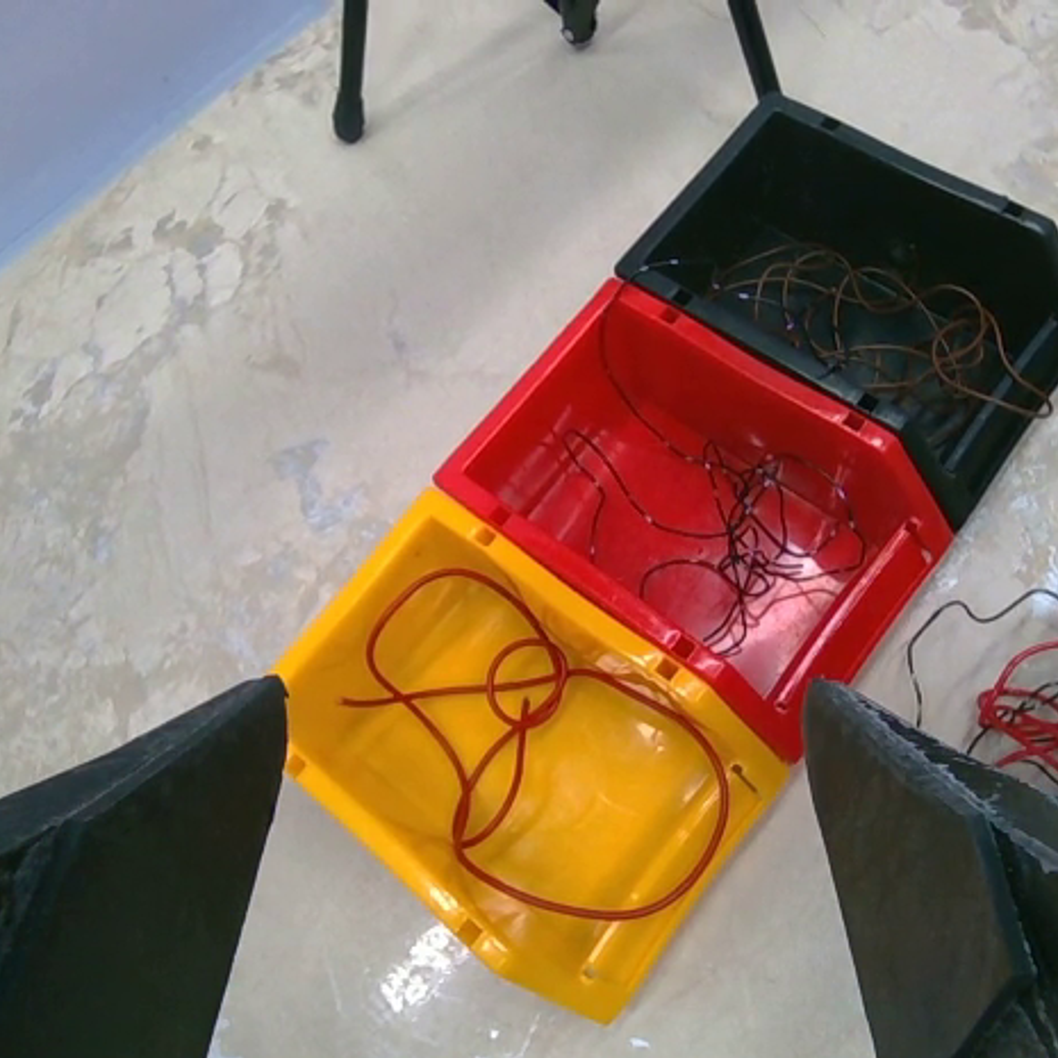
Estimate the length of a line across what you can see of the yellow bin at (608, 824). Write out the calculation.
Actual size ~ 11.6 cm
Edges: (412, 886), (610, 622)
Size in pixels = sqrt((610 - 412)**2 + (886 - 622)**2) = 330 px
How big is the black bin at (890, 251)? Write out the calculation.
Actual size ~ 18.5 cm
Edges: (712, 157), (1048, 408)
Size in pixels = sqrt((1048 - 712)**2 + (408 - 157)**2) = 419 px
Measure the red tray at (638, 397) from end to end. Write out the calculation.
Actual size ~ 17.9 cm
Edges: (539, 361), (882, 632)
Size in pixels = sqrt((882 - 539)**2 + (632 - 361)**2) = 437 px
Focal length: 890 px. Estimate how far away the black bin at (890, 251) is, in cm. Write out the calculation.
Depth = focal length * actual size / size in pixels = 890 * 18.5 / 419 = 39.3 cm
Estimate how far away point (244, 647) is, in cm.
42.9
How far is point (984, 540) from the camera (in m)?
0.401
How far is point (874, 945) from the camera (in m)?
0.114
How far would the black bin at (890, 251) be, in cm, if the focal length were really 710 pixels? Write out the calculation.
Depth = focal length * actual size / size in pixels = 710 * 18.5 / 419 = 31.3 cm
